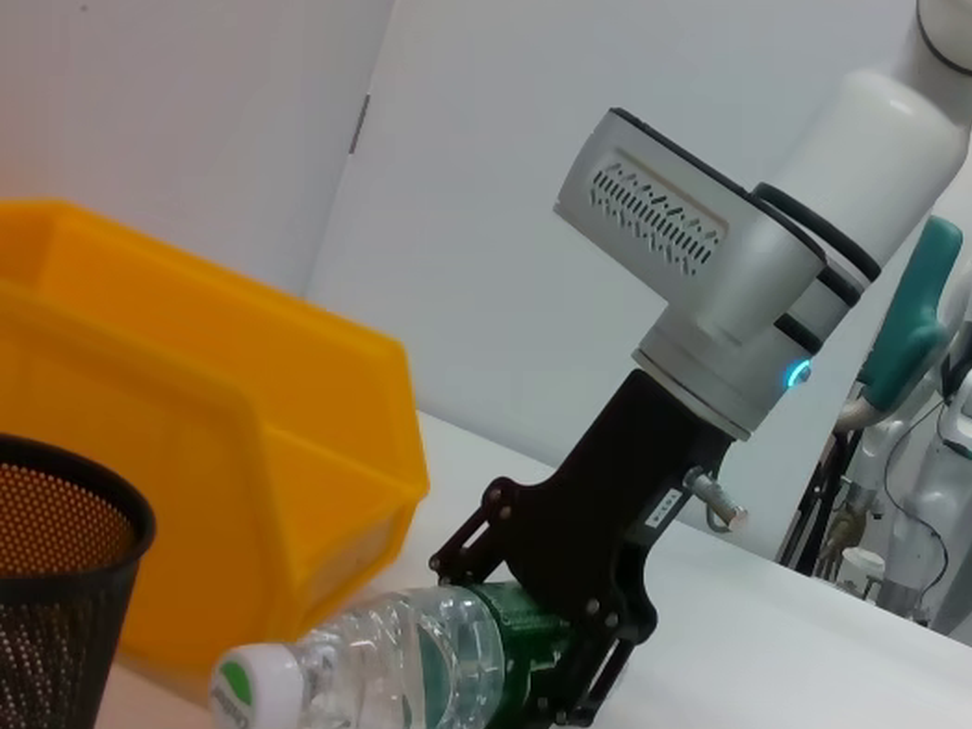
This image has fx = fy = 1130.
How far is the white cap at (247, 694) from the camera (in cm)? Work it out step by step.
Real span ≈ 3.1 cm
Edge pixels: (210, 694), (303, 694)
Apparent span = 303 − 210 = 93 px
Depth = focal length × real span / apparent span = 1130 × 3.1 / 93 = 37.7 cm
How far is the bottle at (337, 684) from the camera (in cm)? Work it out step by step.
Real span ≈ 14.0 cm
Edge pixels: (212, 708), (566, 642)
Apparent span = √((566 − 212)² + (708 − 642)²) = 360 px
Depth = focal length × real span / apparent span = 1130 × 14.0 / 360 = 43.9 cm
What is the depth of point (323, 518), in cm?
52.2
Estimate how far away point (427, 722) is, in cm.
41.4
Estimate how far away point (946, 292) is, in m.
2.088
